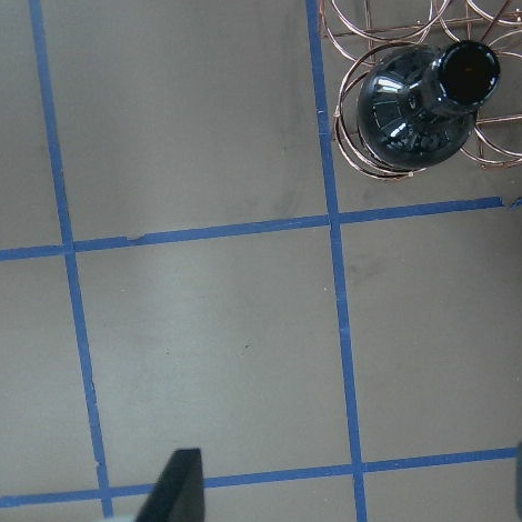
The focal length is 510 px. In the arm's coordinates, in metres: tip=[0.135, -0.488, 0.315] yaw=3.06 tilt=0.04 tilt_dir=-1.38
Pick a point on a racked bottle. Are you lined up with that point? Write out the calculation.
Racked bottle: pixel (417, 104)
Going straight down, the gripper lands at: (336, 312)
Offset right in the picture: about 0.042 m
Offset up in the picture: about 0.139 m
Picture right, in the arm's axes = (cos(yaw), sin(yaw)) = (cos(3.06), sin(3.06)) = (-0.997, 0.082)
Picture up, in the arm's axes = (-sin(yaw), cos(yaw)) = (-0.082, -0.997)
Move = offset right * picture right + offset up * picture up = 0.042 * (-0.997, 0.082) + 0.139 * (-0.082, -0.997) = (-0.053, -0.135) m
New position = tip + move = (0.135, -0.488) + (-0.053, -0.135) = (0.082, -0.623) m
Distance to move = sqrt((-0.053)^2 + (-0.135)^2) = 0.145 m
Lined up (within 0.02 m)? 0.145 >= 0.02, so no
